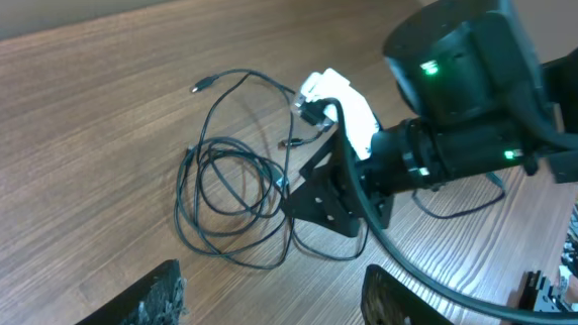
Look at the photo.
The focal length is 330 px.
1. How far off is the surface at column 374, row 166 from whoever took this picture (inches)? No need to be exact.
11 inches
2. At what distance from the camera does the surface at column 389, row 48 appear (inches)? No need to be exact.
8 inches
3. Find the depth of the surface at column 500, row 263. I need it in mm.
586 millimeters
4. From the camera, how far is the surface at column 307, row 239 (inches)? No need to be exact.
17 inches
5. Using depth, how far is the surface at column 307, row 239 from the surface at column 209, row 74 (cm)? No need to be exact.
27 centimeters
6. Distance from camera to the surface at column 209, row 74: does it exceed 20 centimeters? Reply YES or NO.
YES
